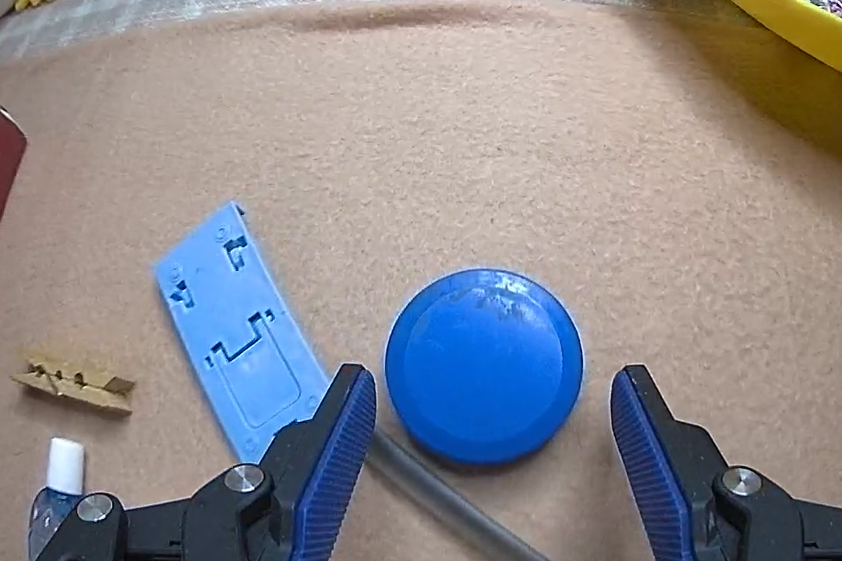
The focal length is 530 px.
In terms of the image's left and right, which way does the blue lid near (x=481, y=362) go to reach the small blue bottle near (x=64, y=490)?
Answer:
left
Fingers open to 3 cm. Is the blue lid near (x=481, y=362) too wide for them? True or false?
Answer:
true
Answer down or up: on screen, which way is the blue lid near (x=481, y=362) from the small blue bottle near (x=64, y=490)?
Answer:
up
